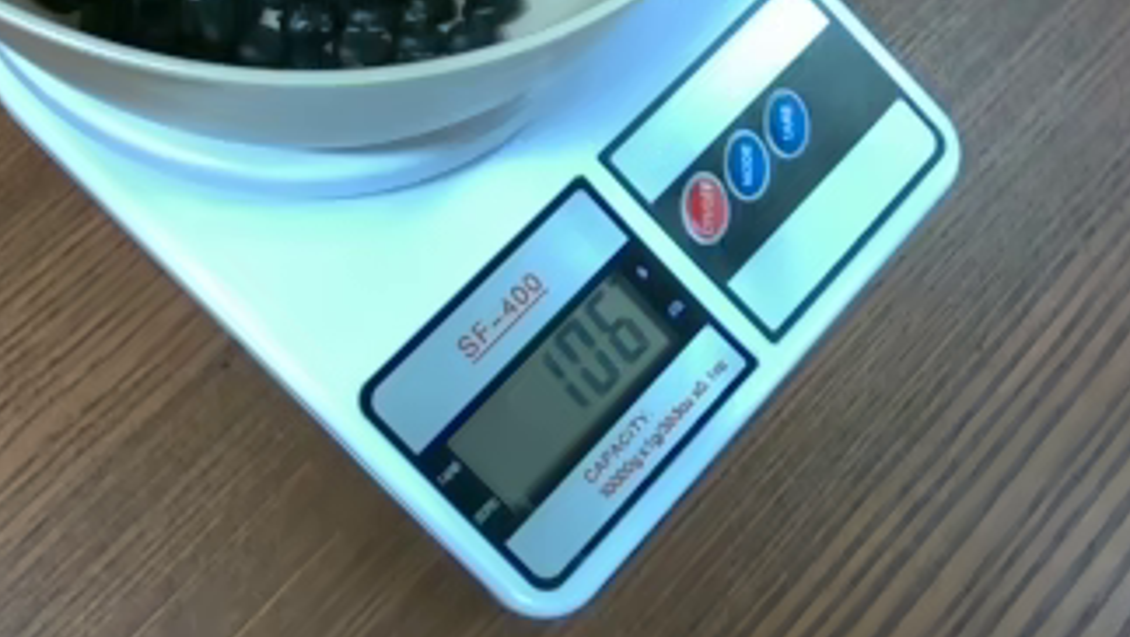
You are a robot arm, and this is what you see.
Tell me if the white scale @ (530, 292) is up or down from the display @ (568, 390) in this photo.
Up
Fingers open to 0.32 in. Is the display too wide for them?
Yes
